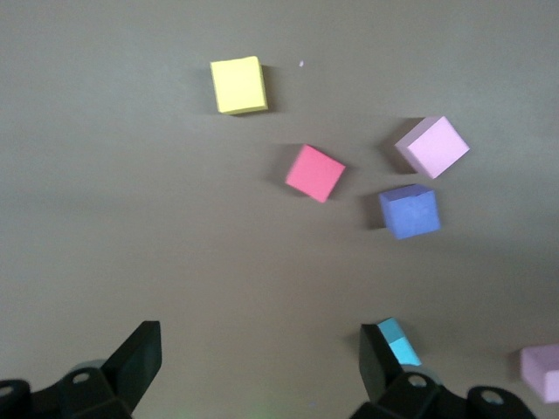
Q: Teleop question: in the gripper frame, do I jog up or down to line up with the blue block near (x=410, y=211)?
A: In the end effector's frame, pointing straight at the blue block near (x=410, y=211) requires the gripper to move up.
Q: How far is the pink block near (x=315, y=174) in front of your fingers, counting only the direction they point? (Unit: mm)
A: Still 317mm.
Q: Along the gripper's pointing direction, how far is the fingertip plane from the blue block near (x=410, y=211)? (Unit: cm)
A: 32.1cm.
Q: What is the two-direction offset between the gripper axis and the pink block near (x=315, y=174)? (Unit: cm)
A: The gripper should go 5.6cm to the right and 8.9cm up.
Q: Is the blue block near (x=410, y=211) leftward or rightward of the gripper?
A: That's right.
